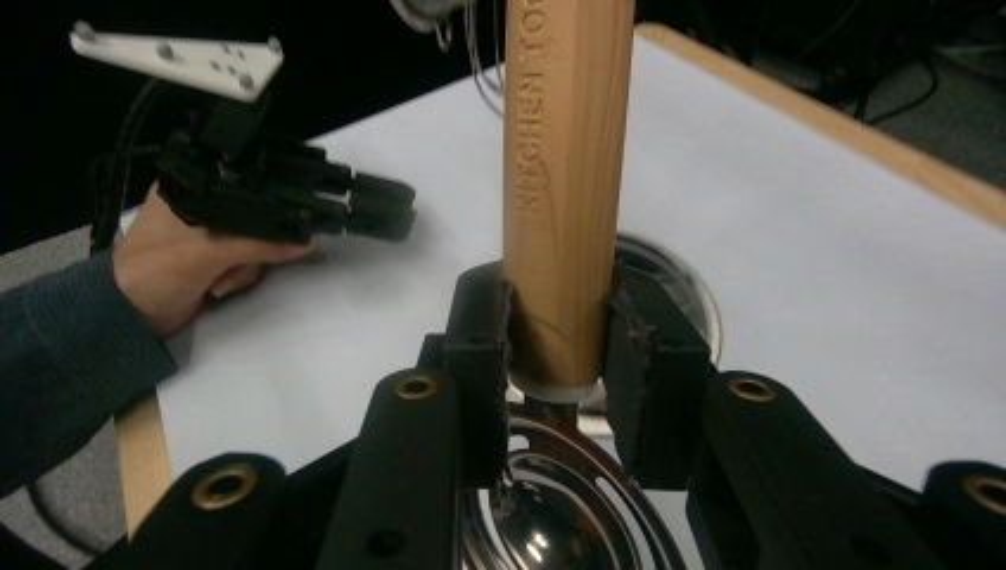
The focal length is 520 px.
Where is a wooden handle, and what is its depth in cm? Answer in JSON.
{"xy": [568, 34], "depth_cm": 8.3}
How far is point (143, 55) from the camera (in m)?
0.23
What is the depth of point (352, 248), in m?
0.37
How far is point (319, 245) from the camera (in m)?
0.38
